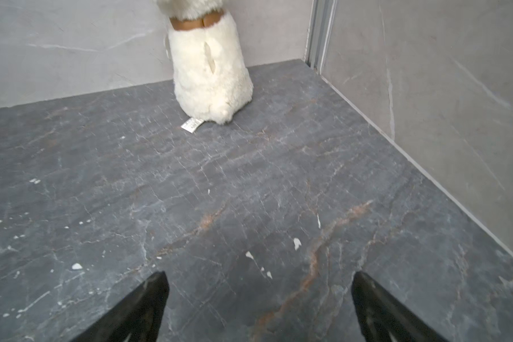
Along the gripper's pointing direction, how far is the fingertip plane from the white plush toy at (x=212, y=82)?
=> 21.7 centimeters in the pointing direction.
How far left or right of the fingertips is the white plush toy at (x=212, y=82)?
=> It's 6.9 centimeters to the left.
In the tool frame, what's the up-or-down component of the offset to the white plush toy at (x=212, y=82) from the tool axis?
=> Jog 7.2 centimeters up.
